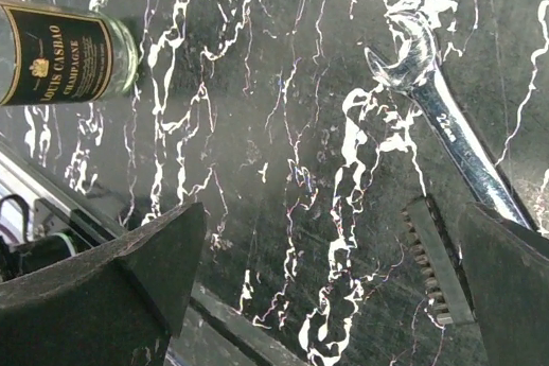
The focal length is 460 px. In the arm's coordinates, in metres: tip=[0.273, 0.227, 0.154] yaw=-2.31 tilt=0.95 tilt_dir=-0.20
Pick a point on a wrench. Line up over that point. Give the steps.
Wrench: pixel (448, 142)
Spot straight below the gripper: (457, 162)
Offset right in the picture ≈ -0.006 m
Offset up in the picture ≈ 0.011 m
Picture right, in the arm's axes = (cos(yaw), sin(yaw)) = (cos(-2.31), sin(-2.31)) = (-0.674, -0.739)
Picture up, in the arm's axes = (-sin(yaw), cos(yaw)) = (0.739, -0.674)
Move = offset right × picture right + offset up × picture up = -0.006 × (-0.674, -0.739) + 0.011 × (0.739, -0.674) = (0.012, -0.003) m
Target = tip + move = (0.273, 0.227) + (0.012, -0.003) = (0.285, 0.224) m
Distance to move = √(0.012² + (-0.003)²) = 0.012 m
Lined up before the move (within 0.02 m)? 0.012 < 0.02, so yes
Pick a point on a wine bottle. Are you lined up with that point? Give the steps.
Wine bottle: pixel (47, 51)
Spot straight below the gripper: (457, 162)
Offset right in the picture ≈ -0.298 m
Offset up in the picture ≈ 0.075 m
Picture right, in the arm's axes = (cos(yaw), sin(yaw)) = (cos(-2.31), sin(-2.31)) = (-0.674, -0.739)
Picture up, in the arm's axes = (-sin(yaw), cos(yaw)) = (0.739, -0.674)
Move = offset right × picture right + offset up × picture up = -0.298 × (-0.674, -0.739) + 0.075 × (0.739, -0.674) = (0.256, 0.170) m
Target = tip + move = (0.273, 0.227) + (0.256, 0.170) = (0.529, 0.397) m
Distance to move = √(0.256² + 0.170²) = 0.307 m
Lined up (within 0.02 m)? 0.307 ≥ 0.02, so no
